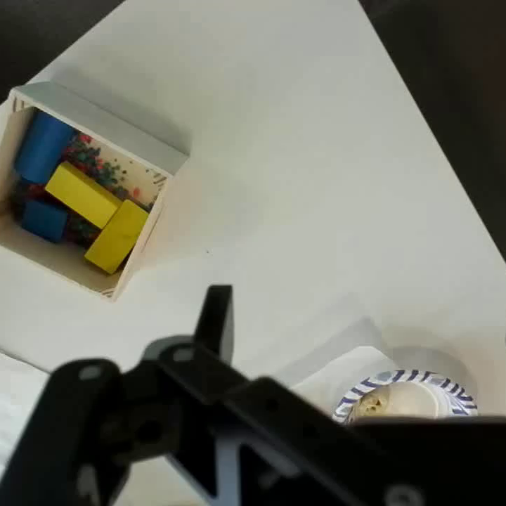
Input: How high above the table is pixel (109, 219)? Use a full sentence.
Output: Measured up from the table, pixel (109, 219) is at 0.8 in.
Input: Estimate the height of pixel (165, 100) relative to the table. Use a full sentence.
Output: Measured up from the table, pixel (165, 100) is at 0.0 in.
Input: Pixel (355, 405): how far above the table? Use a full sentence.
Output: Relative to the table, the height of pixel (355, 405) is 0.8 in.
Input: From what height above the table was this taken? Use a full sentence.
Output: The lens's height over the table is 17.6 in.
